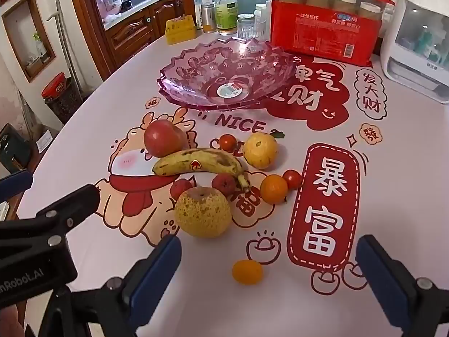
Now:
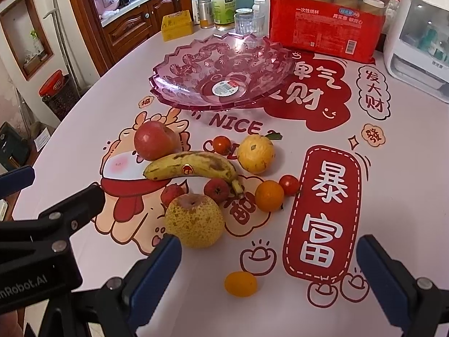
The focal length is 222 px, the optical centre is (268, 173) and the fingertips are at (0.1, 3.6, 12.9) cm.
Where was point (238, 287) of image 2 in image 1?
[245, 274]
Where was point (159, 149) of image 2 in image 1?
[168, 146]
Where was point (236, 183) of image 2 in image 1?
[242, 178]
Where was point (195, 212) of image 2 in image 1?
[205, 203]
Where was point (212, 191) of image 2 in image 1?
[219, 185]
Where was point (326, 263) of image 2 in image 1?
[327, 252]
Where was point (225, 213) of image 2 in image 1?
[232, 206]
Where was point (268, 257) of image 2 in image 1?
[273, 247]
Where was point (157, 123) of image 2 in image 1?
[166, 121]
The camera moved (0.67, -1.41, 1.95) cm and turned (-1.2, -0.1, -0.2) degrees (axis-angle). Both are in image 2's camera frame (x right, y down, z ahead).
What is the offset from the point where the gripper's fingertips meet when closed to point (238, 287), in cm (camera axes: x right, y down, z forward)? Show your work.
In image 1: (245, 274)
Lens distortion: too large to triangulate
Estimated depth ≈ 22.1 cm
Right of the camera ≈ -3.3 cm
Down from the camera ≈ 12.6 cm
Offset = (right, down, depth) - fingertips = (-3.3, 12.6, 22.1) - (0.1, 3.6, 12.9) = (-3.4, 9.0, 9.2) cm
Between the fingers? no
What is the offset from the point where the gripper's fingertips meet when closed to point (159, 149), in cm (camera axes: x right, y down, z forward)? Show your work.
In image 1: (168, 146)
Lens distortion: too large to triangulate
Estimated depth ≈ 29.5 cm
Right of the camera ≈ -16.0 cm
Down from the camera ≈ -3.5 cm
Offset = (right, down, depth) - fingertips = (-16.0, -3.5, 29.5) - (0.1, 3.6, 12.9) = (-16.1, -7.1, 16.6) cm
Between the fingers? no
